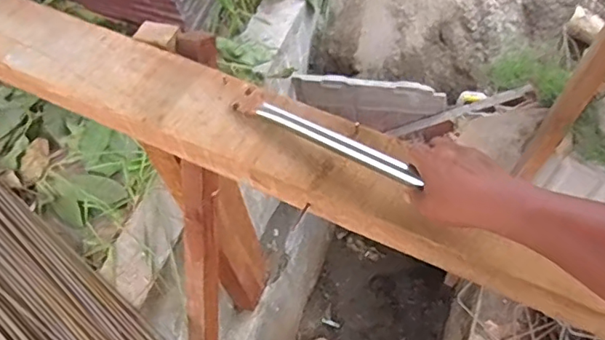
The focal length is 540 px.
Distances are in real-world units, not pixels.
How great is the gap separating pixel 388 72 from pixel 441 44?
0.519ft

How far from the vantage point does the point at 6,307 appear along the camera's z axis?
1.003 meters

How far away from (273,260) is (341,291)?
0.506 meters

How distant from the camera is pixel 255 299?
142.7 centimetres

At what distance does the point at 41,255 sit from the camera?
41.58 inches

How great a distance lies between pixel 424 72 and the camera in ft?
4.634

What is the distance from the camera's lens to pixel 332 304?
192.4 centimetres

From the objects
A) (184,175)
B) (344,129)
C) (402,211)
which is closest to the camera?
(402,211)

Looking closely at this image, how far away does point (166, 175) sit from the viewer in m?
0.931

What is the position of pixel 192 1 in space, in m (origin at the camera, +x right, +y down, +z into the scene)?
(-0.255, -0.394, 1.283)

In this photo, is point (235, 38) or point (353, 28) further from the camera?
point (353, 28)

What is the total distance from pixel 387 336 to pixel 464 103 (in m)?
0.929

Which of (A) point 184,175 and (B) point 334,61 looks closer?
(A) point 184,175

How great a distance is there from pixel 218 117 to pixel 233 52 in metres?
0.640

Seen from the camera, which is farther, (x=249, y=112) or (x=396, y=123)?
(x=396, y=123)

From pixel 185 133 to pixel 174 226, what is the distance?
0.441 m

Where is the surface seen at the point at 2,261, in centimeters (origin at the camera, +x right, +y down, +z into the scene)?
(-56.5, 17.3, 105.5)

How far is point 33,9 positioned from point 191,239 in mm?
428

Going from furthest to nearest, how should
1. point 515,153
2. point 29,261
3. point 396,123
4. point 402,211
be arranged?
point 396,123, point 515,153, point 29,261, point 402,211

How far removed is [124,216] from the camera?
1124mm

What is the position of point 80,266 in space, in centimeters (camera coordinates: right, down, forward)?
(-41.6, 18.1, 104.1)

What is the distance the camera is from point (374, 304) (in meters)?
1.929

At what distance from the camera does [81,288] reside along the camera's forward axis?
40.04 inches
